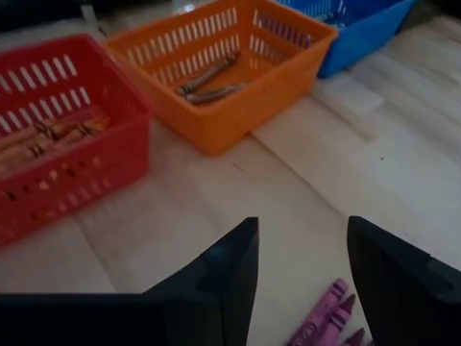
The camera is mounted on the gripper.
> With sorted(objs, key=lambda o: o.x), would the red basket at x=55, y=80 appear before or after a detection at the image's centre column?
before
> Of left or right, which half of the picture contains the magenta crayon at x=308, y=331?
right
